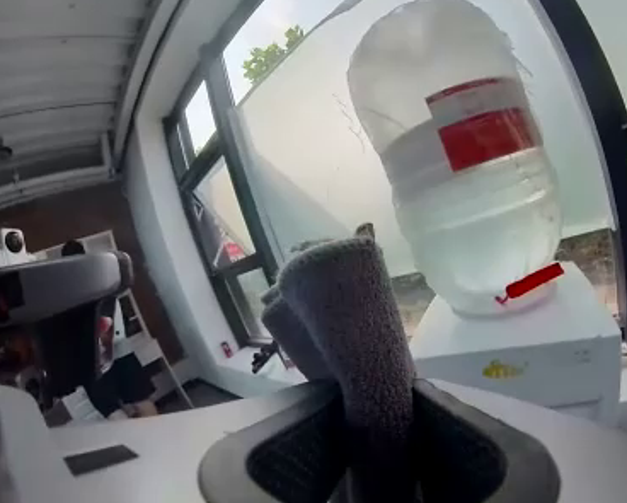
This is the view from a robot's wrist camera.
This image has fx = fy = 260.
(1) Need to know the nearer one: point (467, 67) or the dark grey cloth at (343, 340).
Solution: The dark grey cloth at (343, 340) sits closer.
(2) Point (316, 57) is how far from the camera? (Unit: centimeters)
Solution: Roughly 107.3 cm.
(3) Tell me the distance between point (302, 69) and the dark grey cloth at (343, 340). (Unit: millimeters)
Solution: Around 1409 mm.
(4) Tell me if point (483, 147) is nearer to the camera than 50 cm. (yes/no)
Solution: Yes
